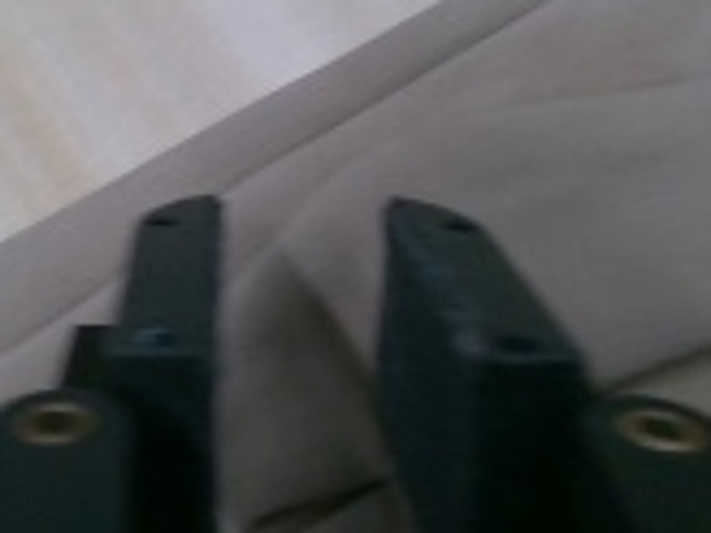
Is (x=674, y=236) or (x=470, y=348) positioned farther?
(x=674, y=236)

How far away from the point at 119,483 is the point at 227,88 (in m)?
0.093

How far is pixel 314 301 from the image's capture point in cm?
10.2

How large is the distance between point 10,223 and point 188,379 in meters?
0.074

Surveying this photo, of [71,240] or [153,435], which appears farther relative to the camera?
[71,240]

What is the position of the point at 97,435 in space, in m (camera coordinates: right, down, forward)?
(-0.018, 0.012, 0.063)

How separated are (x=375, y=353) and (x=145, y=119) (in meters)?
0.060

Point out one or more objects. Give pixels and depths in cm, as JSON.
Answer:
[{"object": "fabric", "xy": [630, 140], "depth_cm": 10.4}]

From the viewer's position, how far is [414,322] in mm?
84

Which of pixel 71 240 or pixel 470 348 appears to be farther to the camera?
pixel 71 240

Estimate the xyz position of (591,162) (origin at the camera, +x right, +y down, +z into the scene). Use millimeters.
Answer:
(24, -11, 103)

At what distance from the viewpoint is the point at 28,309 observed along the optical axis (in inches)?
4.44

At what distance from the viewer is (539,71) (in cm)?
11.6

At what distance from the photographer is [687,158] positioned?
0.103 metres

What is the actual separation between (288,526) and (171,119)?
0.225ft

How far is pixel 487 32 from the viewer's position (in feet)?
0.411

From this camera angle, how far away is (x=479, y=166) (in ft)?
0.343

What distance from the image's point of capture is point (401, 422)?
0.089m
